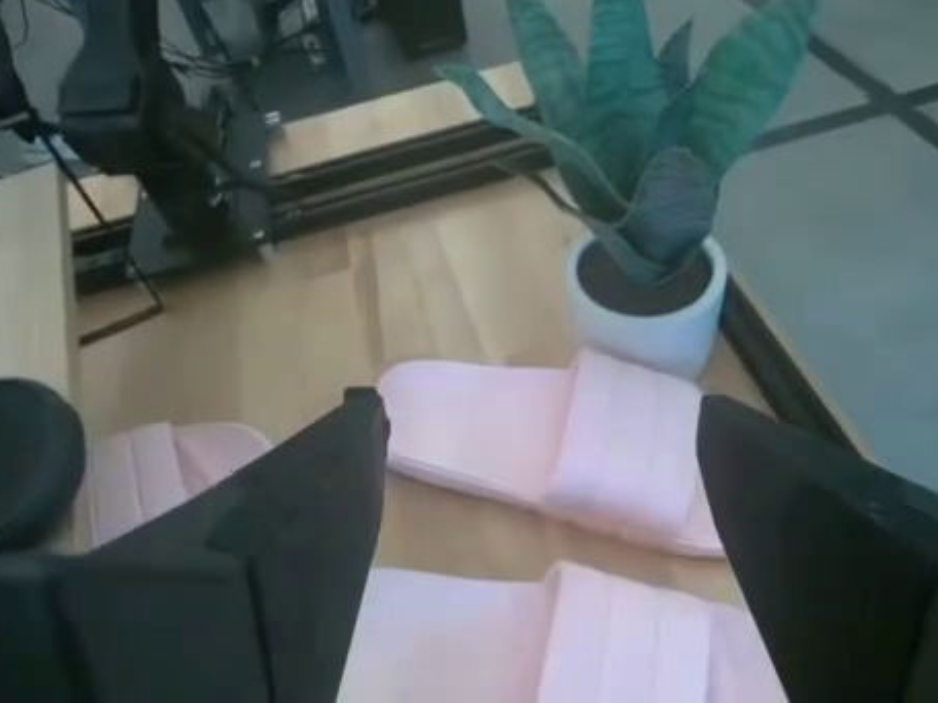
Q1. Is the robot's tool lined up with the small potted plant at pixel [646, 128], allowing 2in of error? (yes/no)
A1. no

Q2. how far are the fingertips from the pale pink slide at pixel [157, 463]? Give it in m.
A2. approx. 0.351m

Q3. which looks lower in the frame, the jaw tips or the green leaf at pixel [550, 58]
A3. the jaw tips

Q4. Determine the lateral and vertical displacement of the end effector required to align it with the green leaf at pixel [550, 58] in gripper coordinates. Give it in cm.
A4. 3.0cm right; 6.8cm up

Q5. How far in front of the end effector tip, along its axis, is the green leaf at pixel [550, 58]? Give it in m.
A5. approx. 0.303m

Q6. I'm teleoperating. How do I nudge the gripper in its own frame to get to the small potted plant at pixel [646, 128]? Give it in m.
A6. 0.076m right; 0.033m up; 0.260m forward

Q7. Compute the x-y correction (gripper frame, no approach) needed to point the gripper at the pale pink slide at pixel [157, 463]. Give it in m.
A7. 0.200m left; 0.156m down

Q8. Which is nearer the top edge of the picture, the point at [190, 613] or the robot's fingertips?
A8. the robot's fingertips

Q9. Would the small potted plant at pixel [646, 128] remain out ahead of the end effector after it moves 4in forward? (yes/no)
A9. yes

